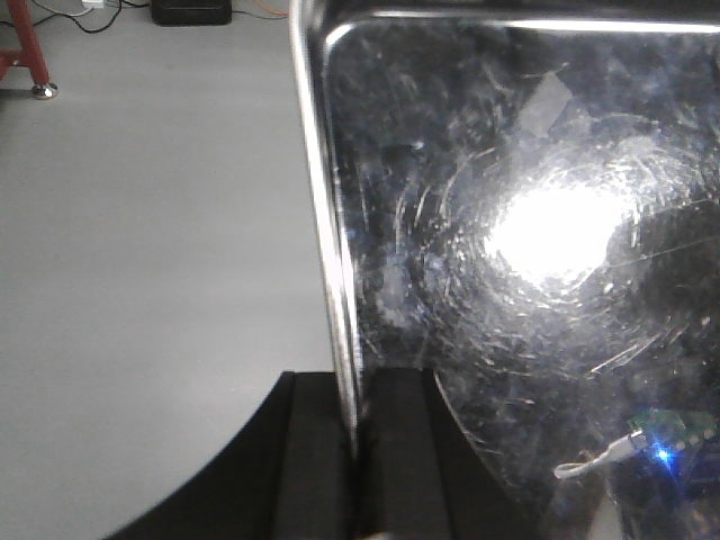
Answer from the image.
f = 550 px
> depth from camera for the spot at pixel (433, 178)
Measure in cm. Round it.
15 centimetres
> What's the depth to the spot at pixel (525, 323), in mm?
146 millimetres
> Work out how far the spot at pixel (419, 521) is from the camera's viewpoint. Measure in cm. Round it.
7 centimetres
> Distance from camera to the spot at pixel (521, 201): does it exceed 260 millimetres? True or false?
False
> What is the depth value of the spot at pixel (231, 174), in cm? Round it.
175 centimetres
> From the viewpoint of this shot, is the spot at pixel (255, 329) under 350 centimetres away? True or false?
True
